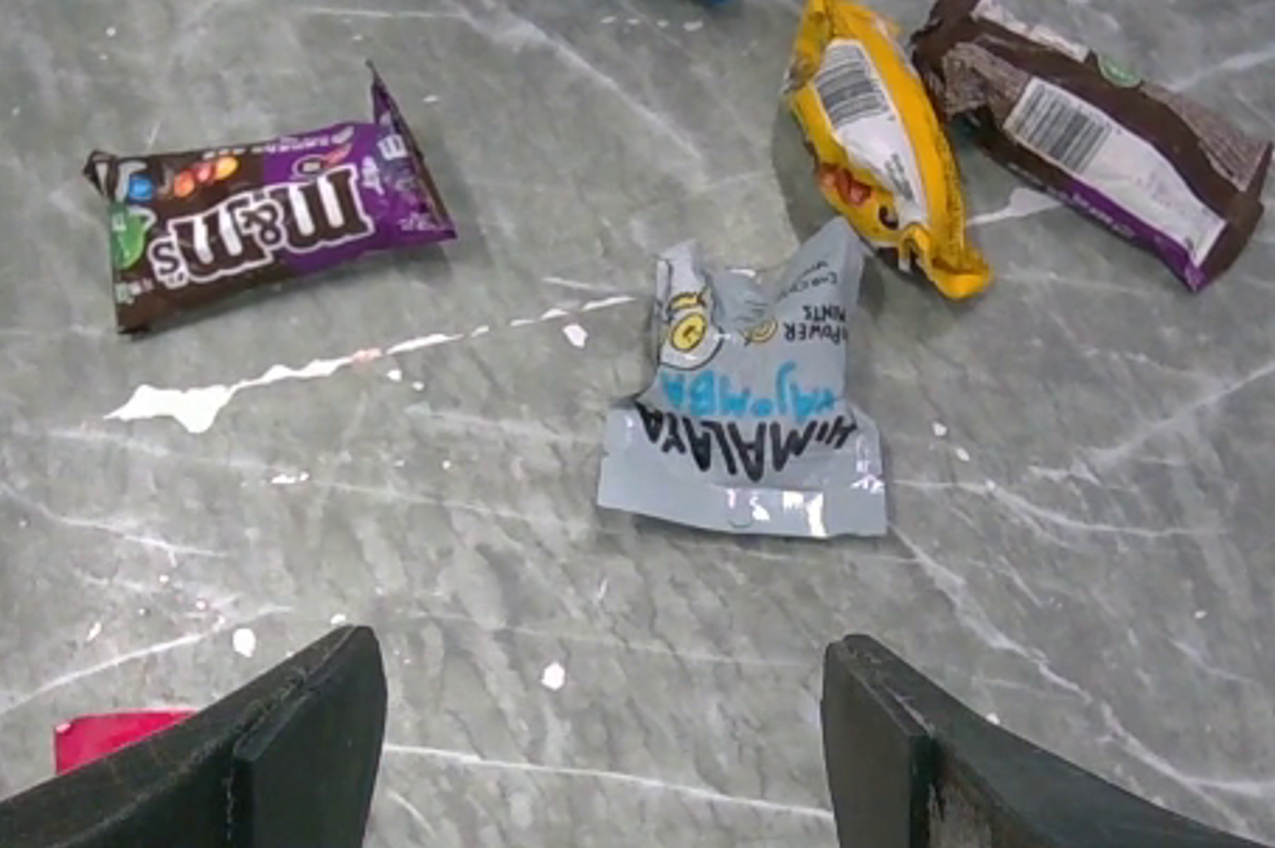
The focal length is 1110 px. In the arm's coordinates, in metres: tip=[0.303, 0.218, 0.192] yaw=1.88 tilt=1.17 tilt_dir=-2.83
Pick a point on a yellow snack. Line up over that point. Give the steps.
Yellow snack: pixel (888, 175)
Going straight down, the gripper lands at: (632, 755)
Gap right in the image ≈ 0.078 m
Gap up in the image ≈ 0.171 m
Image right, in the arm's axes = (cos(yaw), sin(yaw)) = (cos(1.88), sin(1.88)) = (-0.304, 0.953)
Image up, in the arm's axes = (-sin(yaw), cos(yaw)) = (-0.953, -0.304)
Move = gap right × image right + gap up × image up = 0.078 × (-0.304, 0.953) + 0.171 × (-0.953, -0.304) = (-0.187, 0.022) m
Goal = tip + move = (0.303, 0.218) + (-0.187, 0.022) = (0.116, 0.240) m
Length of the move = √((-0.187)² + 0.022²) = 0.188 m
Already lined up (within 0.02 m)? 0.188 ≥ 0.02, so no
